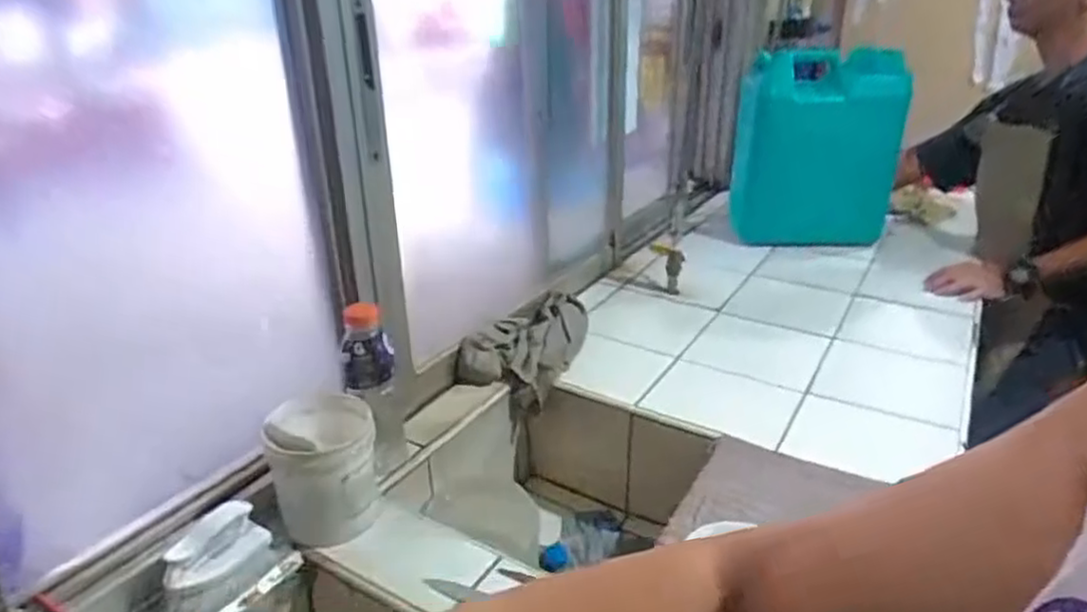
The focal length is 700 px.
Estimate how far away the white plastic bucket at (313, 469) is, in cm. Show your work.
Edge pixels: (320, 392), (320, 547)
Real span ≈ 17.6 cm
Span in the image = 547 − 392 = 155 px
Depth = focal length × real span / span in the image = 700 × 17.6 / 155 = 79.5 cm
